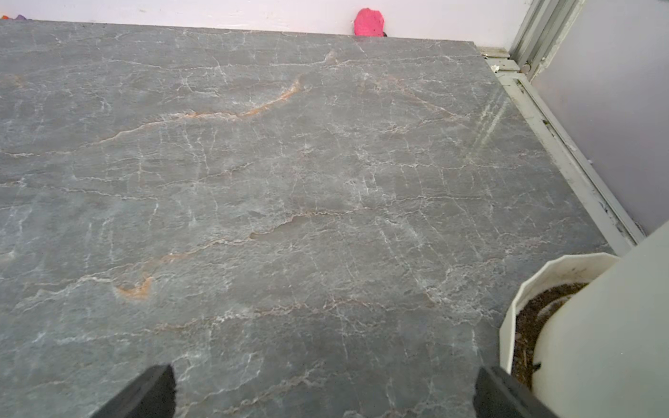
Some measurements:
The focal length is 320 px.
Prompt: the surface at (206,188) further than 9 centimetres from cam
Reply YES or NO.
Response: YES

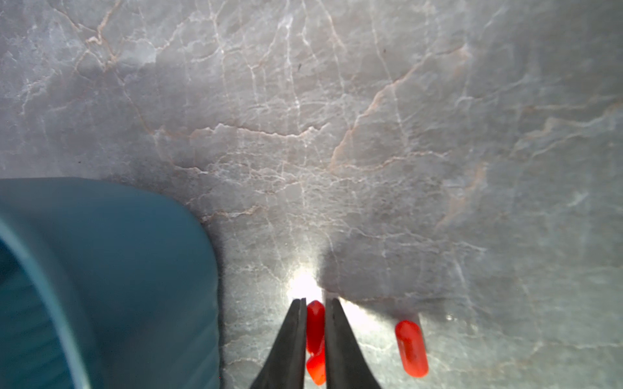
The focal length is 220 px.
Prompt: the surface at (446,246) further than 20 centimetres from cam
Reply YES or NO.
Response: NO

